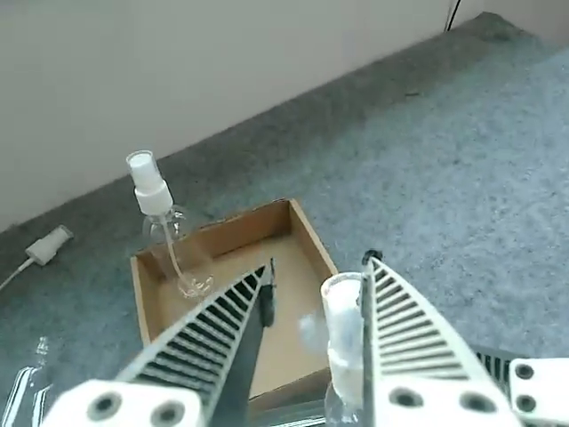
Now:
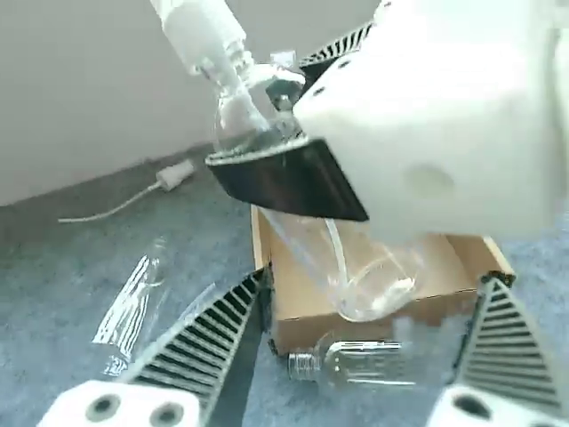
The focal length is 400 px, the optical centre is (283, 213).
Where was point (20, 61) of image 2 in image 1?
out of view
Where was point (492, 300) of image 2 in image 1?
on the gripper
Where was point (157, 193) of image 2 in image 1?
[31, 270]
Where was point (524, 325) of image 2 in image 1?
on the gripper
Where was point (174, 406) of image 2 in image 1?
on the gripper
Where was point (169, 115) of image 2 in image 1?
[29, 177]
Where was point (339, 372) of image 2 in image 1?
out of view
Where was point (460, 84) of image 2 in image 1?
out of view
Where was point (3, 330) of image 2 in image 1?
out of view
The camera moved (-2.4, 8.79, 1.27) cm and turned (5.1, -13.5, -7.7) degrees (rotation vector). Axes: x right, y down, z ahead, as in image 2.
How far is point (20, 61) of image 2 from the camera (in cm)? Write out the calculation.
In image 1: out of view, so can't triangulate
Depth by eye ≈ 39.1 cm
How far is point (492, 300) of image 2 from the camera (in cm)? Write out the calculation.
In image 1: it moves with the camera, so can't triangulate
Depth by eye ≈ 9.7 cm
